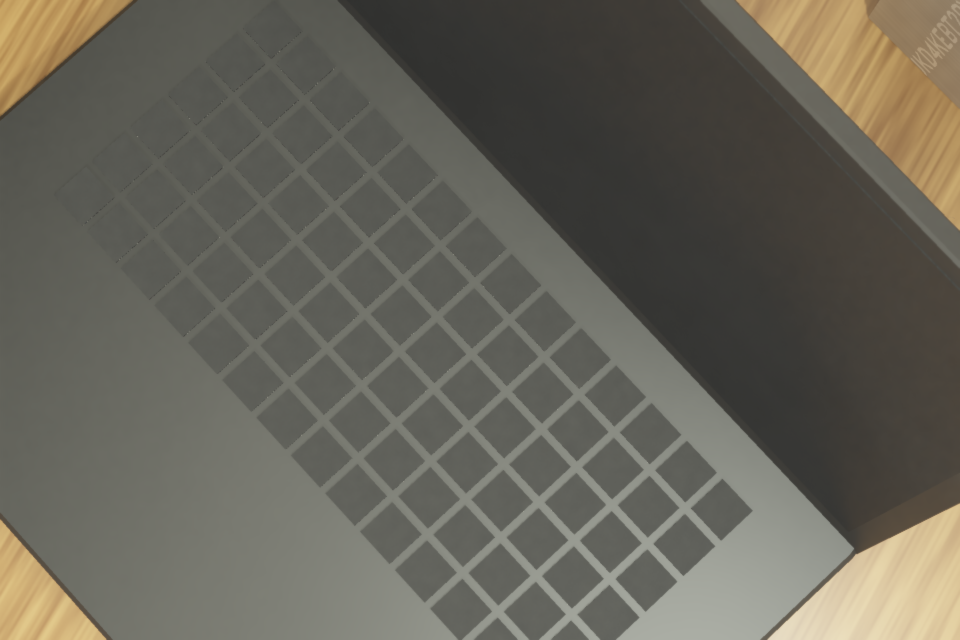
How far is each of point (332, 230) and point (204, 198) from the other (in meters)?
0.05

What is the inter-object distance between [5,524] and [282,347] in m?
0.12

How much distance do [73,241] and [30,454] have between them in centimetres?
8.1

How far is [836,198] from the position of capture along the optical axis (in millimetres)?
565

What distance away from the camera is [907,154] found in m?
0.76

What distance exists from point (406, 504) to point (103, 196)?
0.16m

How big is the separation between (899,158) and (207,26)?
269mm

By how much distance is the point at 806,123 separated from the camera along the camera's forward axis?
55.1 cm

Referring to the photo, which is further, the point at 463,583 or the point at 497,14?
the point at 463,583

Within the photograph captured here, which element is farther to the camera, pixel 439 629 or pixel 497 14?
pixel 439 629

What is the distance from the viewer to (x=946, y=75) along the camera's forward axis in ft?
2.46

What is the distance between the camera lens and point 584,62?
631 mm

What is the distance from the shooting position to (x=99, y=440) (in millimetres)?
735

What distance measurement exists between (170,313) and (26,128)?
0.296ft

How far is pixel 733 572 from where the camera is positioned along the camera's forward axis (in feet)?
2.39

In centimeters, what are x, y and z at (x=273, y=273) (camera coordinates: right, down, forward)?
(-7.7, -1.7, 74.3)

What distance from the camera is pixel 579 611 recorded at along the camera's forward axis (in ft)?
2.38

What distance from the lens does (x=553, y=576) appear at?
2.386 feet

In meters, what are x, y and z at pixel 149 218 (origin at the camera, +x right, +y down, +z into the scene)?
(-0.124, -0.038, 0.746)

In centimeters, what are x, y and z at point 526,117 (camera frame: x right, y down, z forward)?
(1.6, -7.1, 69.4)
